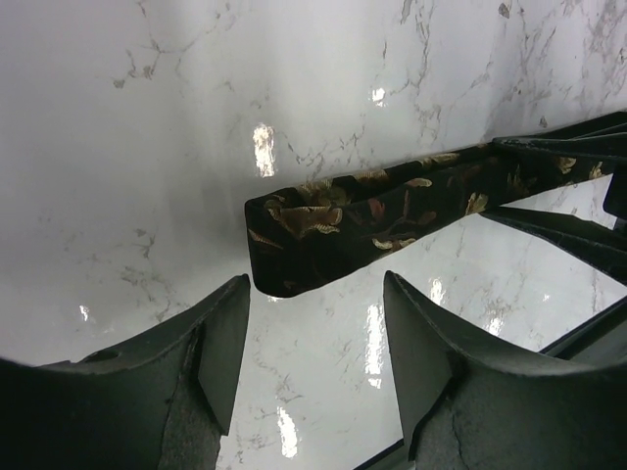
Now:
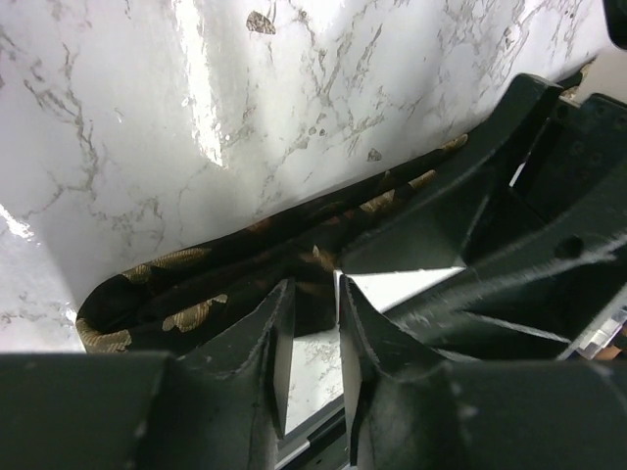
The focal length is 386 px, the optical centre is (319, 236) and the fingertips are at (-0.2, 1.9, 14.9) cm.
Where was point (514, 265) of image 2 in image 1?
out of view
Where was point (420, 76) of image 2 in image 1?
[572, 69]
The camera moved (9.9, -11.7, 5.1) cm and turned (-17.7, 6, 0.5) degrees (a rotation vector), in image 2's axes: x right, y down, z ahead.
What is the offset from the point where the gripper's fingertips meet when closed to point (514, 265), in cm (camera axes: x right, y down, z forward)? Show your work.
Same point in image 1: out of view, so can't triangulate
Depth by eye ≈ 13.5 cm
Right of the camera = (x − centre x) × depth ÷ focal length = (514 − 319) × 13.5 ÷ 386 = 6.8 cm
Down from the camera = (y − centre y) × depth ÷ focal length = (265 − 236) × 13.5 ÷ 386 = 1.0 cm
Offset = (right, down, depth) − fingertips = (6.8, 1.0, 13.5) − (-0.2, 1.9, 14.9) = (7.0, -0.9, -1.4) cm
Between the fingers? no
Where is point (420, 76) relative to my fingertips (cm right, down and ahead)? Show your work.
Same point in image 1: (572, 69)
Lens distortion: small
Without the rotation = (572, 69) rotated by (17.7, -6, -0.5) degrees = (560, -84)
Shift in y = -84 − 76 = -160 px
Pixels from centre = -84 − 236 = -320 px
Depth = (focal length × move down − pixels from centre × move ahead) ÷ shift = (386 × (-11.7) − (-320) × 5.1) ÷ (-160) = (-4516.2 − (-1632)) ÷ (-160) = -2884.2 ÷ (-160) = 18.0 cm
Right of the camera = (x − centre x) × depth ÷ focal length = (420 − 319) × 18.0 ÷ 386 = 4.7 cm
Down from the camera = (y − centre y) × depth ÷ focal length = (76 − 236) × 18.0 ÷ 386 = -7.5 cm
Offset = (right, down, depth) − fingertips = (4.7, -7.5, 18.0) − (-0.2, 1.9, 14.9) = (4.9, -9.4, 3.1) cm
Between the fingers? no
